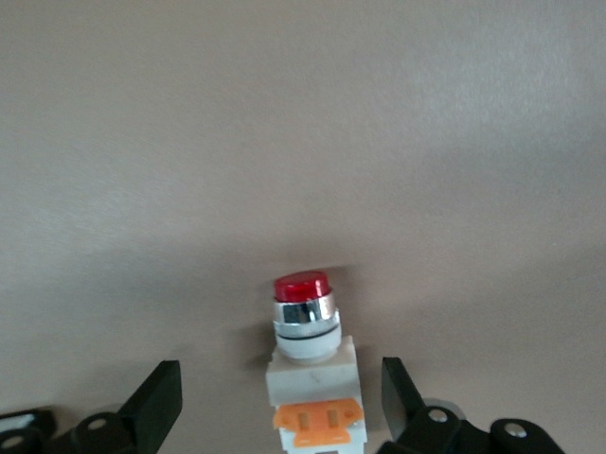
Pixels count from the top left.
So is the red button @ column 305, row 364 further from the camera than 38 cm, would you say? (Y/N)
N.
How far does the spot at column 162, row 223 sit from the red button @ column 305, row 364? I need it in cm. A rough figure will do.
9 cm.
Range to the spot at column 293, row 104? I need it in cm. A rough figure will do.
16 cm.
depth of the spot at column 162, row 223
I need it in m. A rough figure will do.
0.17 m.
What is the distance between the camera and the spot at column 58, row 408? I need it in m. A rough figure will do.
0.19 m.
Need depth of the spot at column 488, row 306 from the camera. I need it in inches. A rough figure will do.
7 in.
